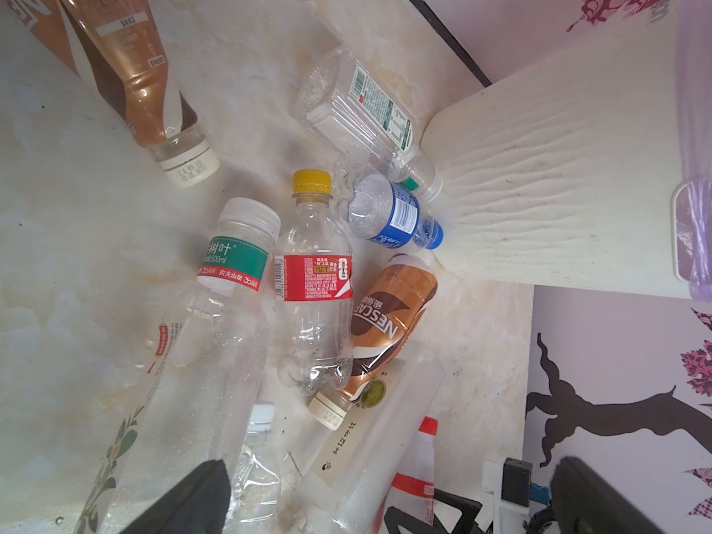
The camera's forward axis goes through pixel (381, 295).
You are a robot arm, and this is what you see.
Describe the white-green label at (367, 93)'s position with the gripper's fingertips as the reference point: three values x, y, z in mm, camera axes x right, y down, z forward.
(-16, -194, 182)

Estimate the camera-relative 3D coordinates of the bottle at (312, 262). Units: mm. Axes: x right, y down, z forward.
(-55, -15, 248)

